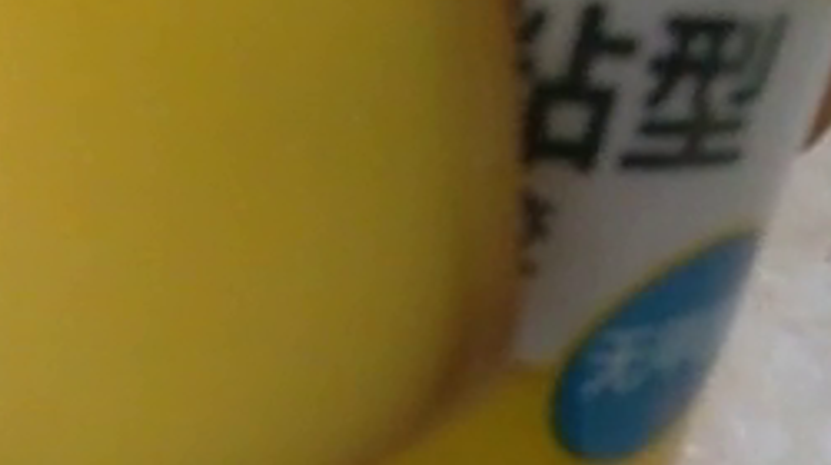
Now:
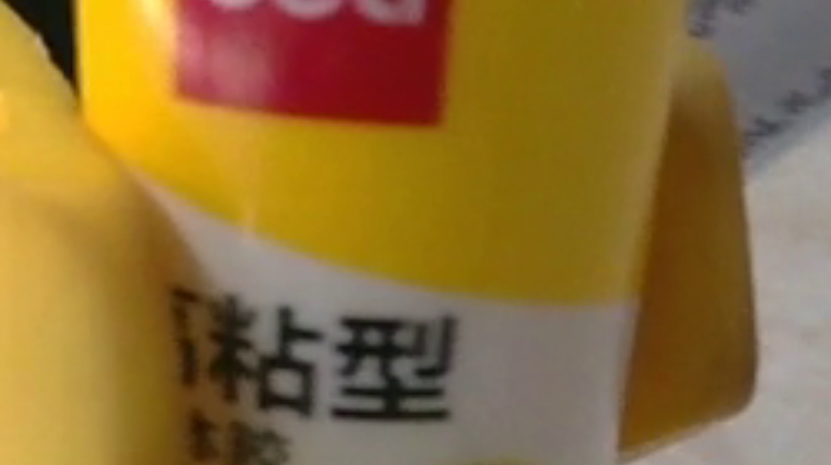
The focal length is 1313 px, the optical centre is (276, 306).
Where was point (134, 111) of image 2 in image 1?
moved
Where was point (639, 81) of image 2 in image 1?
moved
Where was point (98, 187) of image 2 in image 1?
moved
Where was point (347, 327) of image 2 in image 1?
moved
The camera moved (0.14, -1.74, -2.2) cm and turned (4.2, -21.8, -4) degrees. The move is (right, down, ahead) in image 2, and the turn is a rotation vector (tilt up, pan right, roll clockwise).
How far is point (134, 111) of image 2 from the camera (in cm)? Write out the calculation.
Same point in image 1: it moved, so can't triangulate
Estimated depth: about 4.9 cm
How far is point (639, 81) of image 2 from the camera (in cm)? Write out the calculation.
Same point in image 1: it moved, so can't triangulate
Estimated depth: about 5.0 cm
